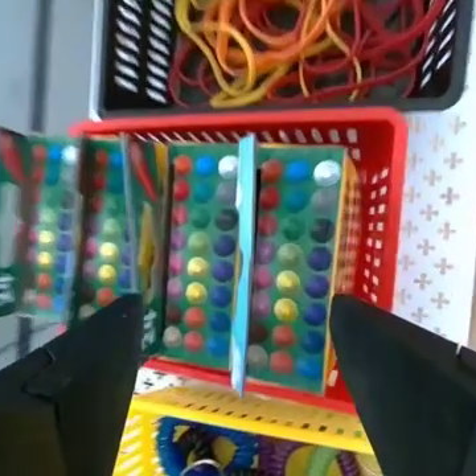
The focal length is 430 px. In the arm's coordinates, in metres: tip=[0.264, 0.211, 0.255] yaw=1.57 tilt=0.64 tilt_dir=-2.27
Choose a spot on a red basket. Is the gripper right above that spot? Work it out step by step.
Red basket: pixel (376, 226)
Going straight down, the gripper lands at: (282, 305)
Gap right in the picture: about 0.024 m
Gap up in the picture: about 0.027 m
Picture right, in the arm's axes = (cos(yaw), sin(yaw)) = (cos(1.57), sin(1.57)) = (0.001, 1.000)
Picture up, in the arm's axes = (-sin(yaw), cos(yaw)) = (-1.000, 0.001)
Move = gap right * picture right + gap up * picture up = 0.024 * (0.001, 1.000) + 0.027 * (-1.000, 0.001) = (-0.027, 0.024) m
Target = tip + move = (0.264, 0.211) + (-0.027, 0.024) = (0.237, 0.235) m
Distance to move = sqrt((-0.027)^2 + 0.024^2) = 0.036 m
Lined up (within 0.02 m)? 0.036 >= 0.02, so no
